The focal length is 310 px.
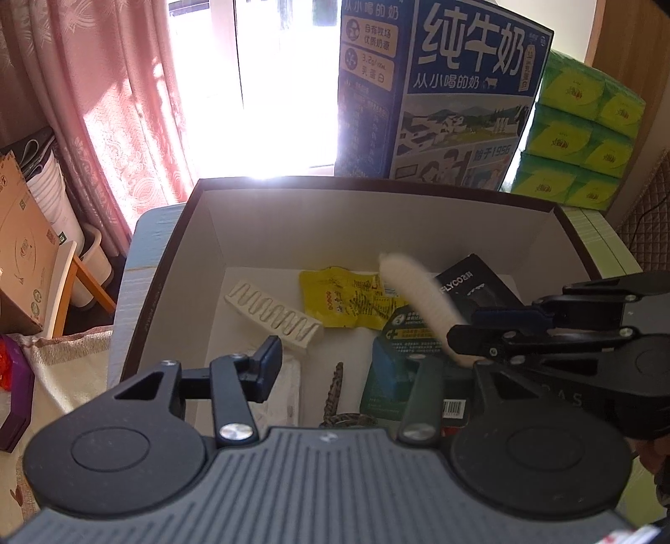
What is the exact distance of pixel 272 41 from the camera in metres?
1.077

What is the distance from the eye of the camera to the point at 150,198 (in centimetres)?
121.0

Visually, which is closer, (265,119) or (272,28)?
(272,28)

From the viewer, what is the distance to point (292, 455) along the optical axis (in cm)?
5.3

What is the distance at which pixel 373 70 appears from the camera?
21.0 cm

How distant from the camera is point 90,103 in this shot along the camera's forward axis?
783mm

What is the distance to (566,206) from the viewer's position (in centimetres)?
43.1

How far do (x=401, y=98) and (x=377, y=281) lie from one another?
0.174 metres

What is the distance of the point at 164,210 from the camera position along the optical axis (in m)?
0.389

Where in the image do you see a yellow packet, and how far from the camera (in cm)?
[344,301], 28.4 cm

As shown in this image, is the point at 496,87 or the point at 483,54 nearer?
the point at 483,54

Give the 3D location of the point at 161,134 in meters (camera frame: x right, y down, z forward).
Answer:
(-0.655, -0.518, 1.019)

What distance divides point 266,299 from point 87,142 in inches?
46.72

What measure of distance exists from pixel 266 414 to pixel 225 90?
1.311 meters

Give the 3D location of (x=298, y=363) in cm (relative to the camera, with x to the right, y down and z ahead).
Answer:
(-2.4, 7.8, 24.3)

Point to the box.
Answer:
(167, 268)

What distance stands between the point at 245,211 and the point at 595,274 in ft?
1.028

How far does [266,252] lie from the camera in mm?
307

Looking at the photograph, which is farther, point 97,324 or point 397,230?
point 97,324
